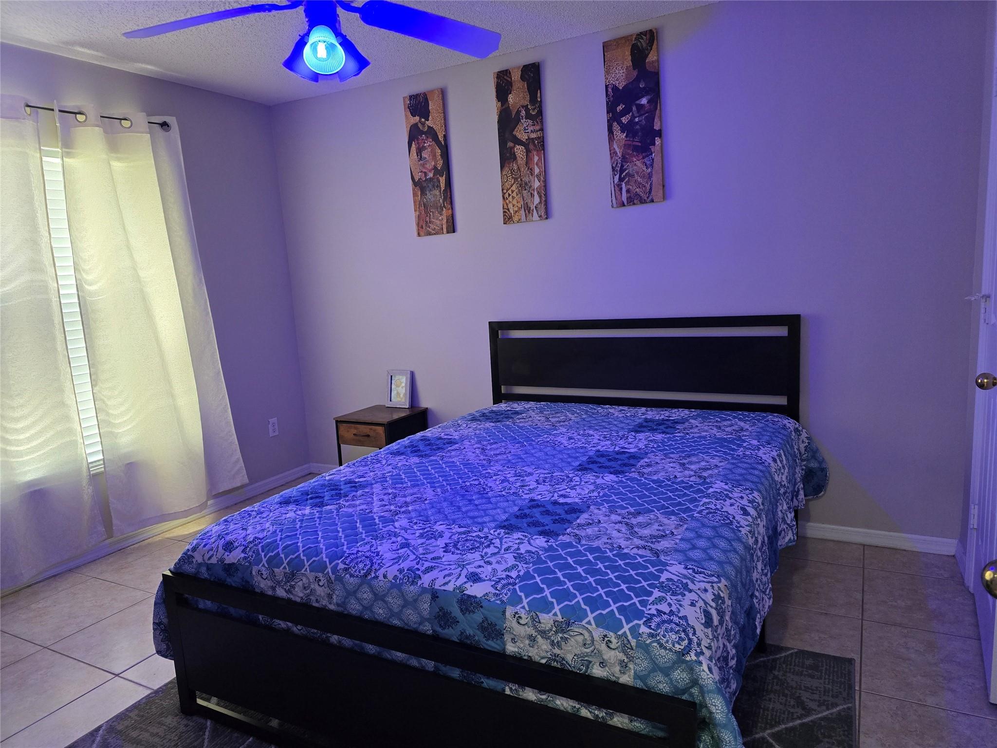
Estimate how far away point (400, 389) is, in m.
4.089
